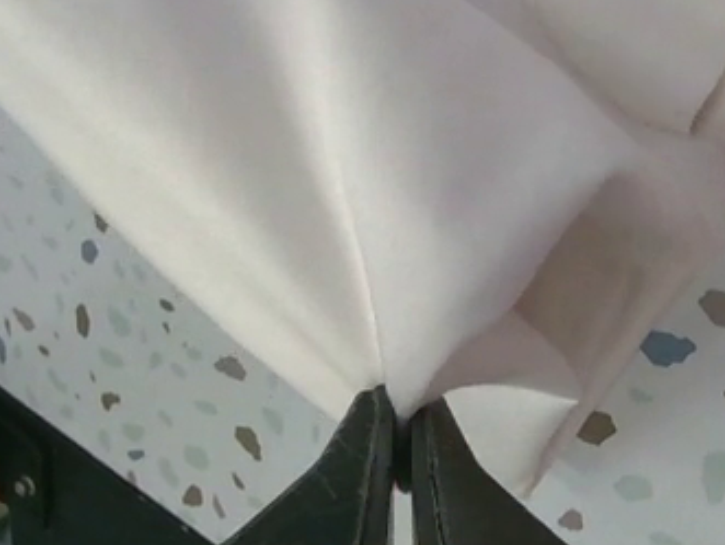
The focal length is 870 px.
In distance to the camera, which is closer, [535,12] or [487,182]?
[487,182]

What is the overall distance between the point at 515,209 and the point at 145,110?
67mm

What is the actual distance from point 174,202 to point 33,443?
1.436 feet

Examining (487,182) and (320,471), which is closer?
(320,471)

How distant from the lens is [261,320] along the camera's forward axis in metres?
0.150

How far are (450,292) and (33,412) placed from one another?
0.481 m

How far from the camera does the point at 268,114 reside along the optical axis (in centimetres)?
15.0

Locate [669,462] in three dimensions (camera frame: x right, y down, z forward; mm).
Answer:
(104, 64, 283)

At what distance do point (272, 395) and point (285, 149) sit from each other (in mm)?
265

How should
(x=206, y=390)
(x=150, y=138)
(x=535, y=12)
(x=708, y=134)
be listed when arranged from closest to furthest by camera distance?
(x=150, y=138), (x=708, y=134), (x=535, y=12), (x=206, y=390)

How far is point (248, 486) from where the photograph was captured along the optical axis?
432 millimetres

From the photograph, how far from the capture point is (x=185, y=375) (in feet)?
1.438

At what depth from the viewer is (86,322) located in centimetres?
48.0

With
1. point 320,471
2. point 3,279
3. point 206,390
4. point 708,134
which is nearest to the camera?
point 320,471

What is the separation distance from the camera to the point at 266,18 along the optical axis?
15.6 centimetres

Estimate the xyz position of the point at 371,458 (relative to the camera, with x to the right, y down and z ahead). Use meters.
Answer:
(0.001, 0.023, 0.107)

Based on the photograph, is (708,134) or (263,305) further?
(708,134)

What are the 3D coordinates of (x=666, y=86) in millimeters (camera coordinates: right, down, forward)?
(89, -54, 248)

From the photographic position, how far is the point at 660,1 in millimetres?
244

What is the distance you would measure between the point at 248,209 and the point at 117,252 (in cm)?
31.4

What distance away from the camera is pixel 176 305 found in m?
0.425

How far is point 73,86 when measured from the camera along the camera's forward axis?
160 mm

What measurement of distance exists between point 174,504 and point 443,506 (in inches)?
16.43
